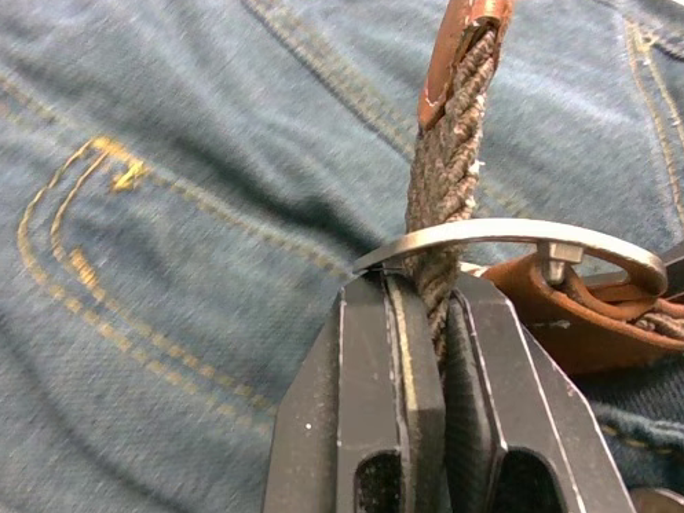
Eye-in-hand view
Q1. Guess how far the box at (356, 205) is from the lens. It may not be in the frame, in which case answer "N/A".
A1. N/A

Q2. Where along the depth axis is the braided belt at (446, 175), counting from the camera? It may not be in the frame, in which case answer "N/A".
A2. 74 millimeters.

